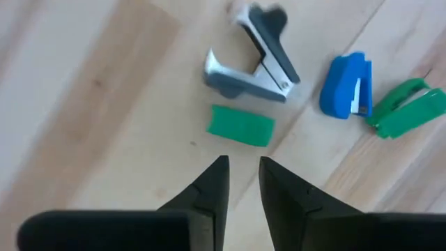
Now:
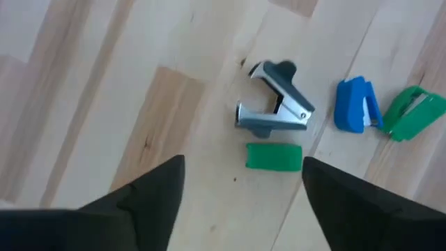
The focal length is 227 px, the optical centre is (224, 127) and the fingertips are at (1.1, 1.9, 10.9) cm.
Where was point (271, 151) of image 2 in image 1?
[239, 119]
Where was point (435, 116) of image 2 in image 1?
[431, 116]
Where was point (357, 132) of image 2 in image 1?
[340, 117]
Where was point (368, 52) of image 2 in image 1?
[378, 27]
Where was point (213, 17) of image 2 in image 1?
out of view
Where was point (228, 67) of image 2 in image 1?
[212, 11]
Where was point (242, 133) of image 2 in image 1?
[210, 91]
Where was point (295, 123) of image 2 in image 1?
[273, 92]
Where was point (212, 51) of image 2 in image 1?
out of view
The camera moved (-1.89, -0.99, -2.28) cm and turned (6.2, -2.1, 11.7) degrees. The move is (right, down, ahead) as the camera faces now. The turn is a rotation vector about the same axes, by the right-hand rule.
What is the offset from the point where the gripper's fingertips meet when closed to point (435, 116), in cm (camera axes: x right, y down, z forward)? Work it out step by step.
Match in image 1: (431, 116)
Lens distortion: small
With the camera's turn undone = (431, 116) rotated by (-6.2, 2.1, -11.7) degrees = (440, 97)
Shift in y = 97 - 116 = -19 px
Pixels from centre = 97 - 127 = -30 px
Depth = (focal length * move down - pixels from centre * move ahead) / shift = (227 * (-0.99) - (-30) * (-2.28)) / (-19) = (-224.73 - 68.4) / (-19) = -293.13 / (-19) = 15.4 cm
Right of the camera ~ 14.6 cm
Down from the camera ~ -0.8 cm
From the fingertips = (right, down, depth) - fingertips = (14.6, -0.8, 15.4) - (1.1, 1.9, 10.9) = (13.5, -2.7, 4.5) cm
Between the fingers? no
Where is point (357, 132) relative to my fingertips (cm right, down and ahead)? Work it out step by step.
Match in image 1: (340, 117)
Lens distortion: small
With the camera's turn undone = (340, 117) rotated by (-6.2, 2.1, -11.7) degrees = (348, 117)
Shift in y = 117 - 132 = -15 px
Pixels from centre = 117 - 127 = -10 px
Depth = (focal length * move down - pixels from centre * move ahead) / shift = (227 * (-0.99) - (-10) * (-2.28)) / (-15) = (-224.73 - 22.8) / (-15) = -247.53 / (-15) = 16.5 cm
Right of the camera = (x - centre x) * depth / focal length = (357 - 224) * 16.5 / 227 = 9.7 cm
Down from the camera = (y - centre y) * depth / focal length = (132 - 127) * 16.5 / 227 = 0.4 cm
From the fingertips = (right, down, depth) - fingertips = (9.7, 0.4, 16.5) - (1.1, 1.9, 10.9) = (8.6, -1.5, 5.6) cm
Between the fingers? no
